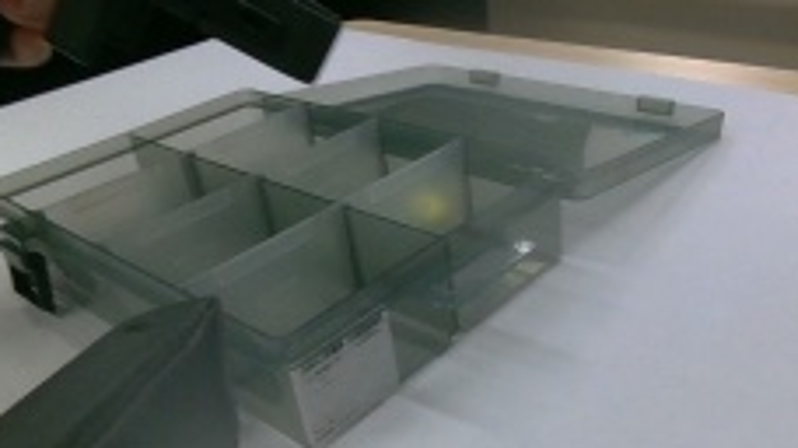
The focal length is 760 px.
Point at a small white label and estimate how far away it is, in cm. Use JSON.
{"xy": [344, 379], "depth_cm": 21.4}
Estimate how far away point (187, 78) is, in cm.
56.3
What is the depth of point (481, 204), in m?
0.309
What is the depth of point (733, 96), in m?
0.424
